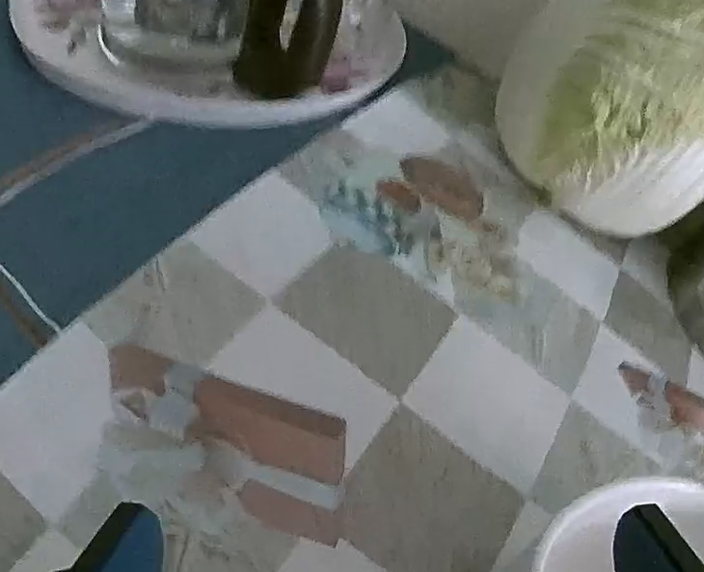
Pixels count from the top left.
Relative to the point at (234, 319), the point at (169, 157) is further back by 5 centimetres.
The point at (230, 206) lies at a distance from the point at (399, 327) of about 10 centimetres.
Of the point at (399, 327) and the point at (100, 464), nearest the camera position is the point at (100, 464).
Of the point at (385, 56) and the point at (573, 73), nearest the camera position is the point at (573, 73).
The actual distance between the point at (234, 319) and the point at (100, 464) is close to 8 centimetres.
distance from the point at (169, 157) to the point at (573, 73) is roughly 21 centimetres
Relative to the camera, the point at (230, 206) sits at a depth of 27 centimetres.
